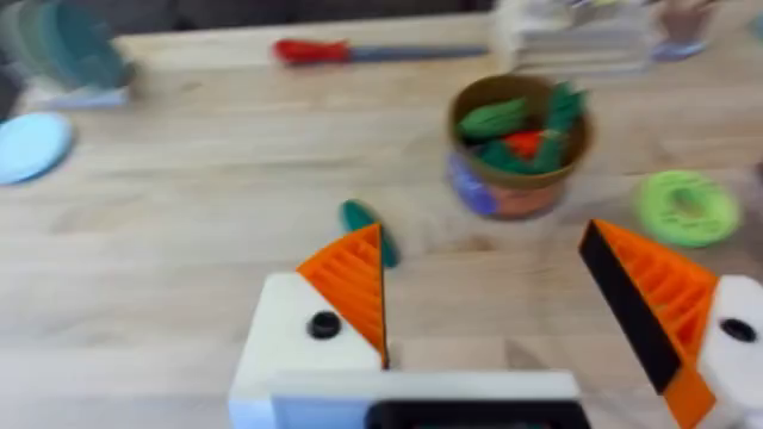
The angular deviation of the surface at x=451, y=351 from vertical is 90°.
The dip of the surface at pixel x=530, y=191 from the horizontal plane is 85°.
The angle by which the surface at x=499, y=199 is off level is 84°.
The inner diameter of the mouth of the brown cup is 13.0 cm.
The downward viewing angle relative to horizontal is 60°.
